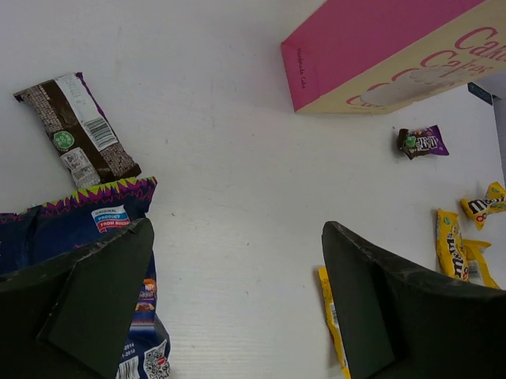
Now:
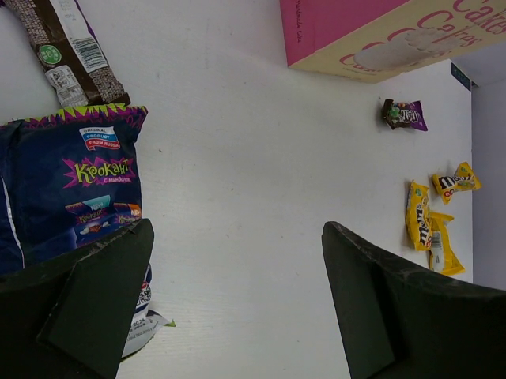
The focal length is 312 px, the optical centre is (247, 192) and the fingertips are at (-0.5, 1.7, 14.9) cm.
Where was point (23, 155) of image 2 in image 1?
[38, 247]
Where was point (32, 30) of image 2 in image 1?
[47, 120]
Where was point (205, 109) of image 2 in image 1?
[214, 167]
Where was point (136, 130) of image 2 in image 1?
[147, 202]
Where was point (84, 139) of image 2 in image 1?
[96, 221]
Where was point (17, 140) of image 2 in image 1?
[34, 231]
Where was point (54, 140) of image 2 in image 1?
[67, 226]
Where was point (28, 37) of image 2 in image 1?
[44, 127]
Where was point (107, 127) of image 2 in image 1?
[118, 206]
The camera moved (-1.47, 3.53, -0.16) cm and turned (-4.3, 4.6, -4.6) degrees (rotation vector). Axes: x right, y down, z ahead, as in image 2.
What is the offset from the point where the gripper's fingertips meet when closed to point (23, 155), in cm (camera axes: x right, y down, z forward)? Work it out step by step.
Same point in image 1: (38, 247)
Lens distortion: small
Corrected for the turn = (38, 247) rotated by (4.3, -4.6, 4.6) degrees = (-1, 207)
Shift in y = 207 − 155 = 52 px
Pixels from centre = 207 − 192 = 15 px
Depth = (focal length × move down − pixels from centre × move ahead) / shift = (312 × 3.53 − 15 × (-0.16)) / 52 = (1101.36 − (-2.4)) / 52 = 1103.76 / 52 = 21.2 cm
Right of the camera ≈ -15.5 cm
Down from the camera ≈ -2.5 cm
From the fingertips = (right, down, depth) − fingertips = (-15.5, -2.5, 21.2) − (-0.5, 1.7, 14.9) = (-15.0, -4.2, 6.3) cm
Between the fingers? no
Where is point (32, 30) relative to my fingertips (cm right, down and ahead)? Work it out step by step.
Same point in image 1: (47, 120)
Lens distortion: small
Corrected for the turn = (47, 120) rotated by (4.3, -4.6, 4.6) degrees = (12, 72)
Shift in y = 72 − 30 = 42 px
Pixels from centre = 72 − 192 = -120 px
Depth = (focal length × move down − pixels from centre × move ahead) / shift = (312 × 3.53 − (-120) × (-0.16)) / 42 = (1101.36 − 19.2) / 42 = 1082.16 / 42 = 25.8 cm
Right of the camera ≈ -18.0 cm
Down from the camera ≈ -13.7 cm
From the fingertips = (right, down, depth) − fingertips = (-18.0, -13.7, 25.8) − (-0.5, 1.7, 14.9) = (-17.5, -15.4, 10.9) cm
Between the fingers? no
